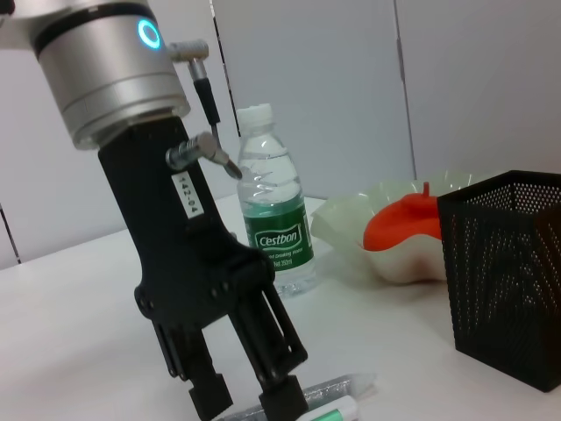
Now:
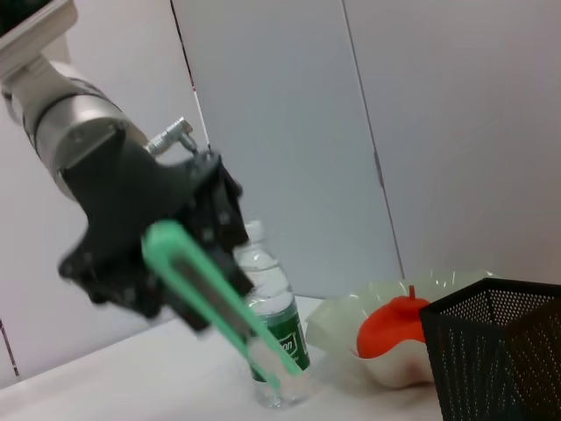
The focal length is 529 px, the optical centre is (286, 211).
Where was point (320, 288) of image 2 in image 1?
[326, 189]
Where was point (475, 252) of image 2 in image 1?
[496, 152]
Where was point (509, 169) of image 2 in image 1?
[546, 61]
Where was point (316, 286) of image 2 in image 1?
[322, 187]
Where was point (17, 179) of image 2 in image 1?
[12, 54]
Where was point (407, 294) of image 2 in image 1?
[420, 192]
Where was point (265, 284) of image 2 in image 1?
[272, 172]
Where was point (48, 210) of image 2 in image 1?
[46, 90]
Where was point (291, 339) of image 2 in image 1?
[296, 230]
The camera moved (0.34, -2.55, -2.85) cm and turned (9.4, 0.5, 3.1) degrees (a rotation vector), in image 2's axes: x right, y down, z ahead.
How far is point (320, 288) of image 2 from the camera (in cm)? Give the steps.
Match in image 1: (326, 189)
Lens distortion: small
Without the rotation = (326, 189) rotated by (-9.4, -0.5, -3.1) degrees = (323, 274)
Disparity in y = 274 - 288 = -14 px
Pixels from centre = 274 - 211 = 63 px
Depth = (focal length · move down - pixels from centre · move ahead) / disparity = (529 · (-2.55) - 63 · (-2.85)) / (-14) = (-1348.95 - (-179.55)) / (-14) = -1169.4 / (-14) = 83.5 cm
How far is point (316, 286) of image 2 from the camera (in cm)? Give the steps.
Match in image 1: (322, 187)
Lens distortion: small
Without the rotation = (322, 187) rotated by (-9.4, -0.5, -3.1) degrees = (319, 272)
Disparity in y = 272 - 286 = -14 px
Pixels from centre = 272 - 211 = 61 px
Depth = (focal length · move down - pixels from centre · move ahead) / disparity = (529 · (-2.55) - 61 · (-2.85)) / (-14) = (-1348.95 - (-173.85)) / (-14) = -1175.1 / (-14) = 83.9 cm
